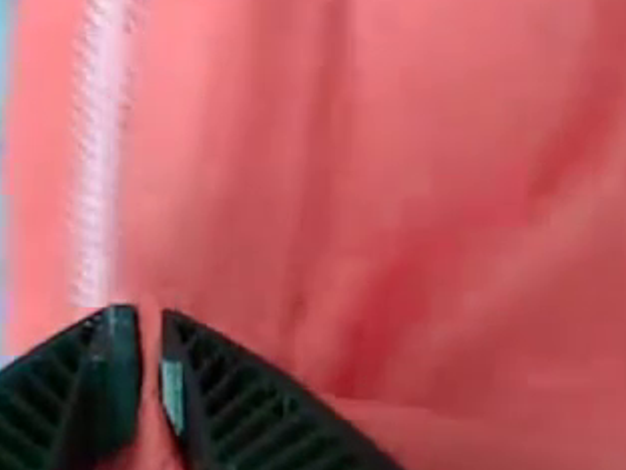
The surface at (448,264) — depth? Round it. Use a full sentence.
The surface at (448,264) sits 6 in from the camera.
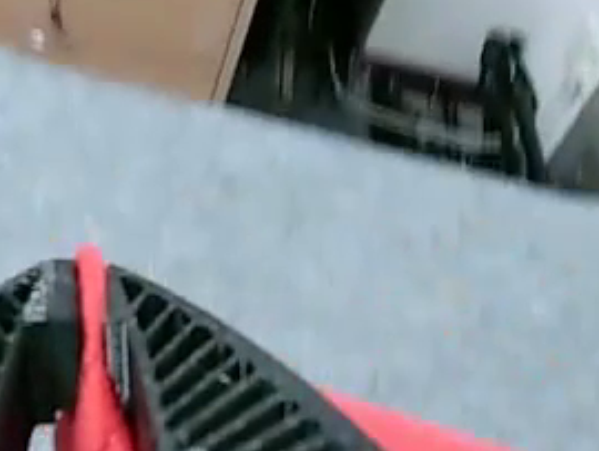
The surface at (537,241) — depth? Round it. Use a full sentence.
The surface at (537,241) sits 25 in from the camera.
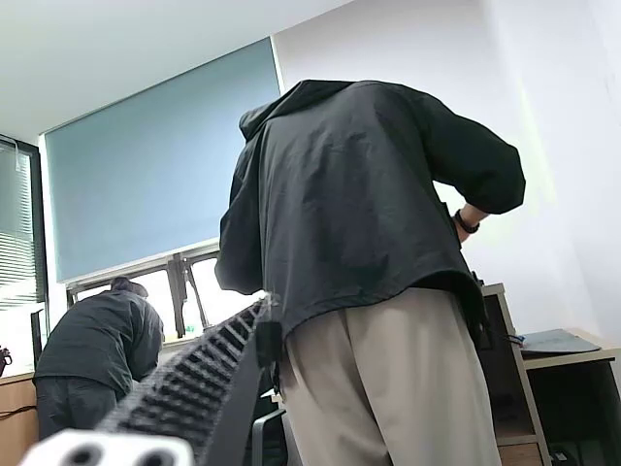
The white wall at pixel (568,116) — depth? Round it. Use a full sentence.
The white wall at pixel (568,116) sits 68 in from the camera.
